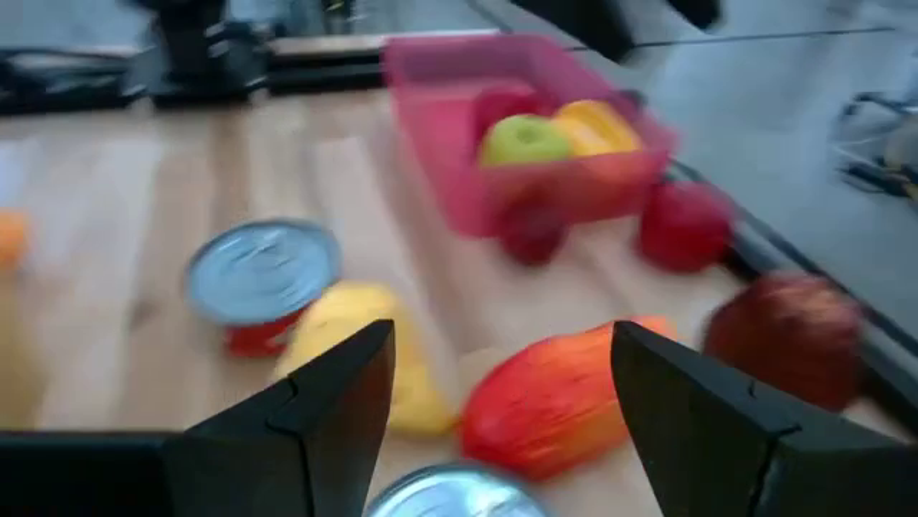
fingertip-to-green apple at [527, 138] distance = 26.0 centimetres
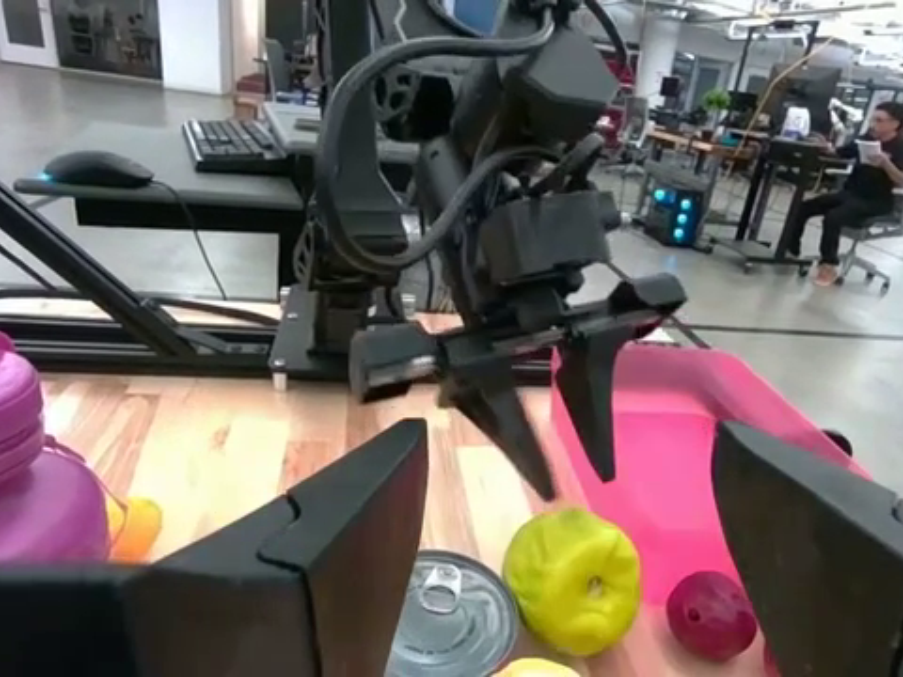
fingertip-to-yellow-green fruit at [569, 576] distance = 22.3 centimetres
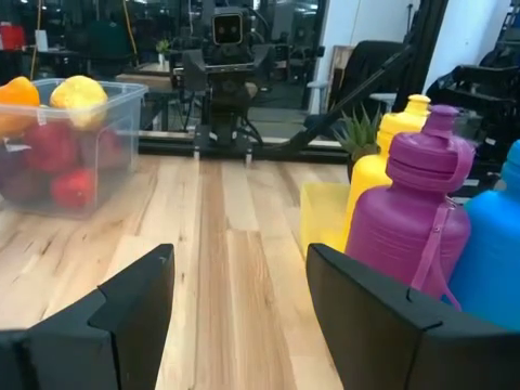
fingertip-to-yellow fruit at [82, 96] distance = 38.0 centimetres
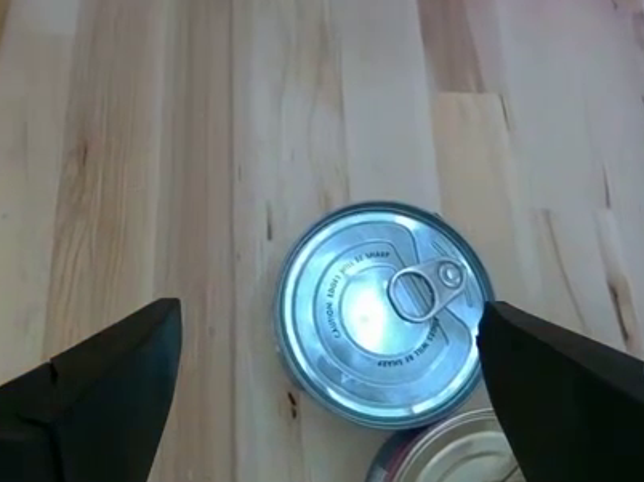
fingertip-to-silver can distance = 9.2 centimetres
